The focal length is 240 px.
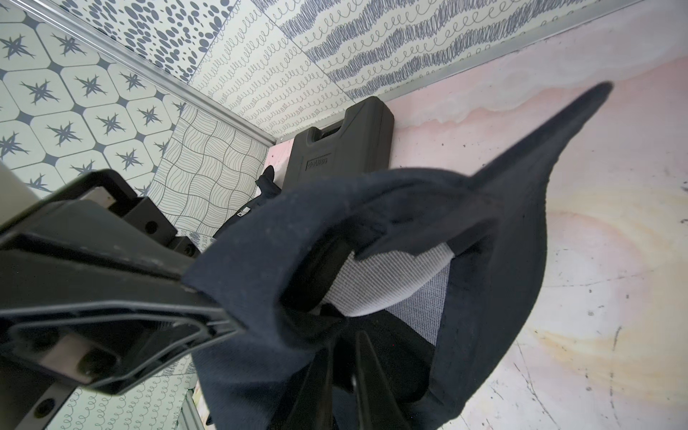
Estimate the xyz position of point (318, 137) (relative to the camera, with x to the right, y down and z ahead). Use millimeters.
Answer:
(-45, -138, 490)

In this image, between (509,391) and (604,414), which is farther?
(509,391)

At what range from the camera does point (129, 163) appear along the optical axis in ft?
1.938

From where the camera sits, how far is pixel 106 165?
562 mm

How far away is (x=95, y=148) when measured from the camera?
1.807 ft

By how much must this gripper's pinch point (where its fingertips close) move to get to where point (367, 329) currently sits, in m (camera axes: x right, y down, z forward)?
(0.013, 0.007, 0.029)

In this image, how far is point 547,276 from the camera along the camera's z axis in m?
0.223

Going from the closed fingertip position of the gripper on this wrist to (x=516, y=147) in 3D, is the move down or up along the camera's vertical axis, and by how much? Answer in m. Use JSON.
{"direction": "up", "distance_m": 0.067}

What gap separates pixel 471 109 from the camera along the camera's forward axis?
0.329 meters

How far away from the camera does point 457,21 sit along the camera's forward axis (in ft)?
1.090

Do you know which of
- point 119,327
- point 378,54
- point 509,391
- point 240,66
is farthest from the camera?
point 240,66

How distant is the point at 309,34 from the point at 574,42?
0.363 metres

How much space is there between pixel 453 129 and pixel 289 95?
406 millimetres

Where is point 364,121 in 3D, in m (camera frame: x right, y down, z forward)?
(0.038, -0.130, 0.379)

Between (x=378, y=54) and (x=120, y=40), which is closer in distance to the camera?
(x=378, y=54)

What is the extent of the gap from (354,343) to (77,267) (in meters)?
0.096

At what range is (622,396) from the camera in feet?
0.574

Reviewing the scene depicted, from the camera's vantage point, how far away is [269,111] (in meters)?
0.677

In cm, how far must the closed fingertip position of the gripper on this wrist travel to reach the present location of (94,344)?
9.2

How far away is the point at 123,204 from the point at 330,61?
428 millimetres

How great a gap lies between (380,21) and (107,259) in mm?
417

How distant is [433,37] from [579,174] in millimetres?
264

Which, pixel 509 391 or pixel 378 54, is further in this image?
pixel 378 54

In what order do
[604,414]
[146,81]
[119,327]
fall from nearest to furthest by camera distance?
[119,327] < [604,414] < [146,81]

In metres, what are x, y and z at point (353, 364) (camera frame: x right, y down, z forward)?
(0.004, 0.050, 0.084)

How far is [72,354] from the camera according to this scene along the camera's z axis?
0.088 metres

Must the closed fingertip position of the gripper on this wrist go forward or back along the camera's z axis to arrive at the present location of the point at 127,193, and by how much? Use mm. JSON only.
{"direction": "forward", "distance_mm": 33}
